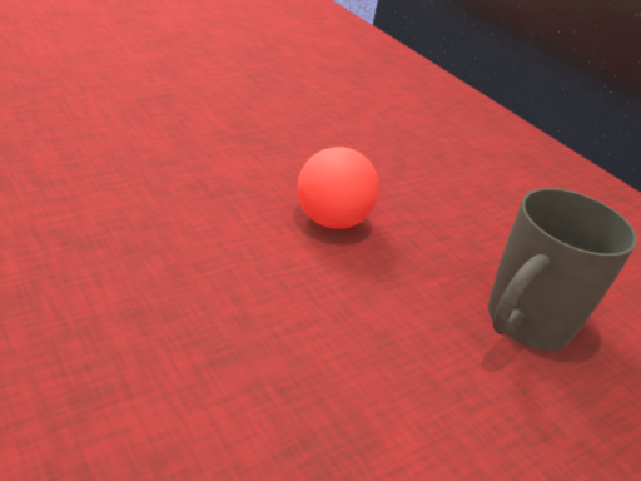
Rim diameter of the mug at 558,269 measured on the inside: 74 millimeters
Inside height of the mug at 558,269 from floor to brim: 86 millimeters
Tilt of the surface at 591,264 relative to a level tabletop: 89°
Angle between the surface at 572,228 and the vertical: 2°
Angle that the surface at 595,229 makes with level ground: 88°
